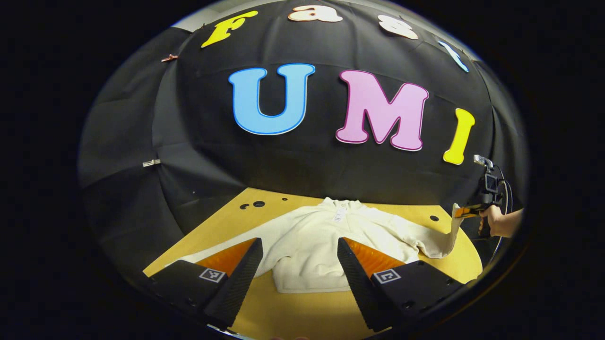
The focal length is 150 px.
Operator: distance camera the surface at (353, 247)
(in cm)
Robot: It's about 12 centimeters away.
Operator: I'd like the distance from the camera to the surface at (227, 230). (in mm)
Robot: Roughly 450 millimeters from the viewpoint.
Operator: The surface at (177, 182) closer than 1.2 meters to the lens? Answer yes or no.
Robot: yes
